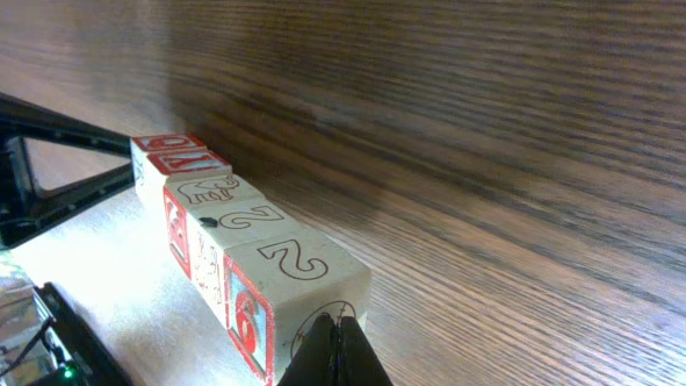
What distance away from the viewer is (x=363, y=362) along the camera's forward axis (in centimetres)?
6.7

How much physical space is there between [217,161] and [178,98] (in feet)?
0.192

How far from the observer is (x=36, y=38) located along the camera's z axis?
329mm

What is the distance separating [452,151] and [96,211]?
1.110 feet

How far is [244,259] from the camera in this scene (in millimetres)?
103

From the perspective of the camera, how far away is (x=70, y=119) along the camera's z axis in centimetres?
17.8

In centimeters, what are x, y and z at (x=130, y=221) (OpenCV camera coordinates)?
(-16.7, 2.2, 29.0)

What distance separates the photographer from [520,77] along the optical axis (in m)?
0.099

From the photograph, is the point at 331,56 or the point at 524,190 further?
the point at 331,56

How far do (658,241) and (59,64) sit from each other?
1.314ft

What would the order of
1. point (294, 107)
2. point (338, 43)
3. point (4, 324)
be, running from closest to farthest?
point (338, 43), point (294, 107), point (4, 324)

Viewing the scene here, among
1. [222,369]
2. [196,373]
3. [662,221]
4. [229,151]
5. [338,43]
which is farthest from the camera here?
[196,373]

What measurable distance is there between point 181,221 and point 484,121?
0.106 metres

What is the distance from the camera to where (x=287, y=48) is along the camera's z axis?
0.147m

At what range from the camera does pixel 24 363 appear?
44.0 centimetres

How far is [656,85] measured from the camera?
83mm

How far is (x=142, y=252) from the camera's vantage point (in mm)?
290

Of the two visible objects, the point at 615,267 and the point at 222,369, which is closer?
the point at 615,267

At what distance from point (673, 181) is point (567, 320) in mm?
45

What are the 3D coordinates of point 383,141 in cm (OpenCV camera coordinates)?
(1.4, -1.8, 12.9)

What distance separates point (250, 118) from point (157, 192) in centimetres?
5.1

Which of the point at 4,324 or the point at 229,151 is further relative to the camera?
the point at 4,324

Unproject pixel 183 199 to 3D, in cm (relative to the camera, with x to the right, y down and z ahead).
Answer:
(-5.8, 0.2, 13.5)
